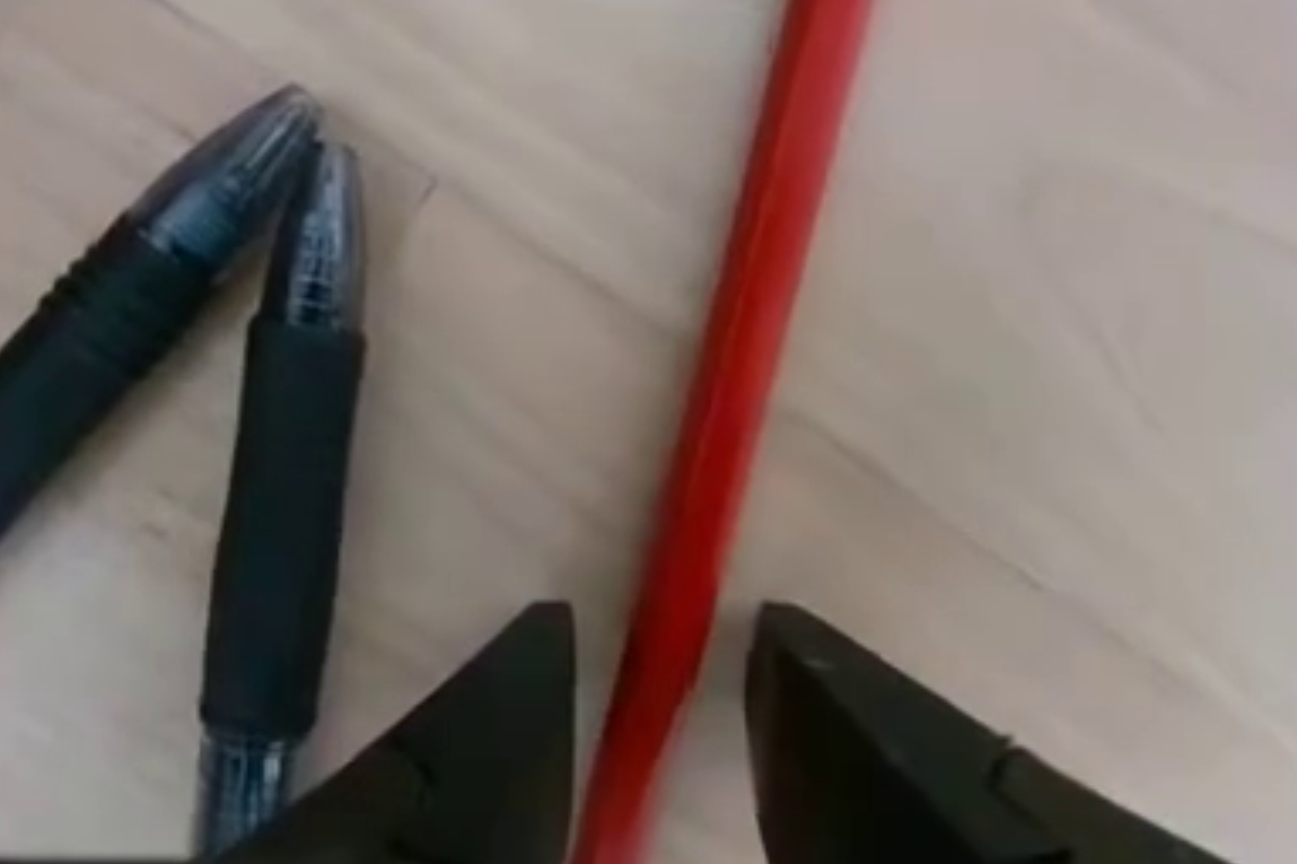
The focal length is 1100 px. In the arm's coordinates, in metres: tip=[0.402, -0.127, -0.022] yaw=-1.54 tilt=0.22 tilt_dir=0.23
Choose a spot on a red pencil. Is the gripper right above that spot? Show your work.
Red pencil: pixel (733, 411)
Going straight down, the gripper lands at: (666, 650)
Gap right in the image: about 0.004 m
Gap up in the image: about 0.026 m
Image right, in the arm's axes = (cos(yaw), sin(yaw)) = (cos(-1.54), sin(-1.54)) = (0.031, -1.000)
Image up, in the arm's axes = (-sin(yaw), cos(yaw)) = (1.000, 0.031)
Move = gap right * image right + gap up * image up = 0.004 * (0.031, -1.000) + 0.026 * (1.000, 0.031) = (0.026, -0.003) m
Goal = tip + move = (0.402, -0.127) + (0.026, -0.003) = (0.428, -0.130) m
Distance to move = sqrt(0.026^2 + (-0.003)^2) = 0.026 m
Lined up (within 0.02 m)? 0.026 >= 0.02, so no
